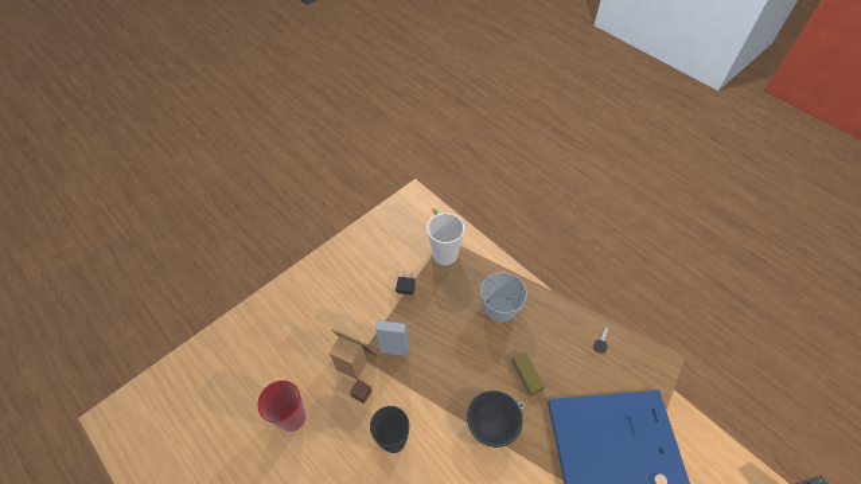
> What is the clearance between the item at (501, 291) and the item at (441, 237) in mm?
96
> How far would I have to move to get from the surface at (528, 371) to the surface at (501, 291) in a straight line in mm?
183
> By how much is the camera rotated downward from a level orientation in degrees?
56
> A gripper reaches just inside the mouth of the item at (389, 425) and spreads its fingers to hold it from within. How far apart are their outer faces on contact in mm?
64
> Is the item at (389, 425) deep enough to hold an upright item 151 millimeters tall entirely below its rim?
Nope.
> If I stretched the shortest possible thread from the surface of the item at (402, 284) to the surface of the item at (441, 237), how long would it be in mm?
59
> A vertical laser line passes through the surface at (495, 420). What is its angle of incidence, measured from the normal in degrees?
0
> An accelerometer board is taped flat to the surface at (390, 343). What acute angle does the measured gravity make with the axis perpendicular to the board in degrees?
90
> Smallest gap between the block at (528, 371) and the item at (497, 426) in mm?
43
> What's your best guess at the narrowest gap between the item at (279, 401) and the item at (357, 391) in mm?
86
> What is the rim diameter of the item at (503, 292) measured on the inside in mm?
89
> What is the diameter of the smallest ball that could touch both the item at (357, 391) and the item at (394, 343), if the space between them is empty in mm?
73
